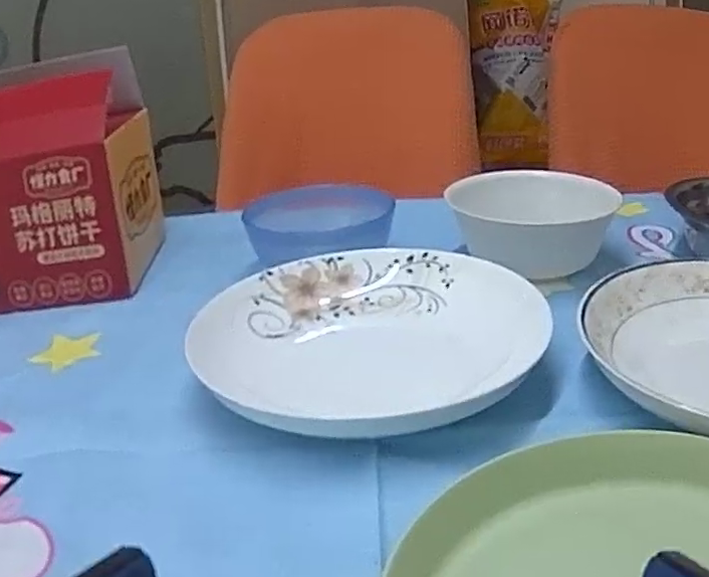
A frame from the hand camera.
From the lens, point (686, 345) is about 0.373 m away.
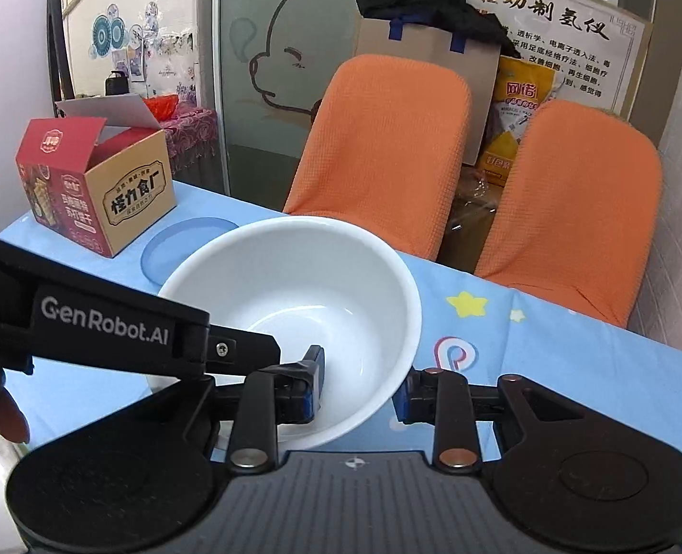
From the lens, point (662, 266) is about 0.657 m away.
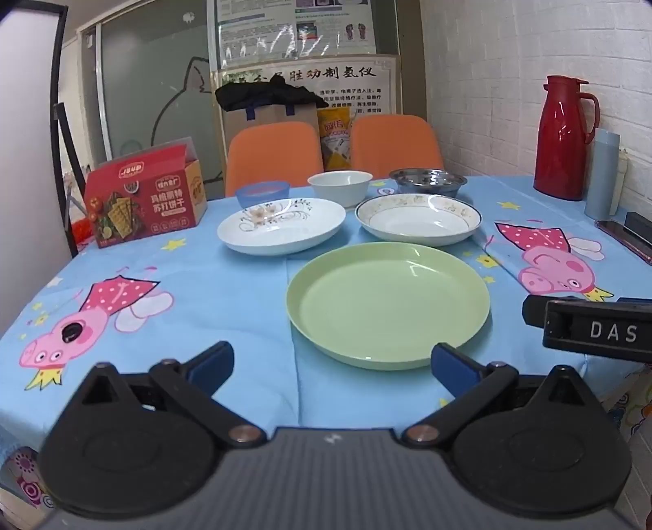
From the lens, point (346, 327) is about 0.255 m away.
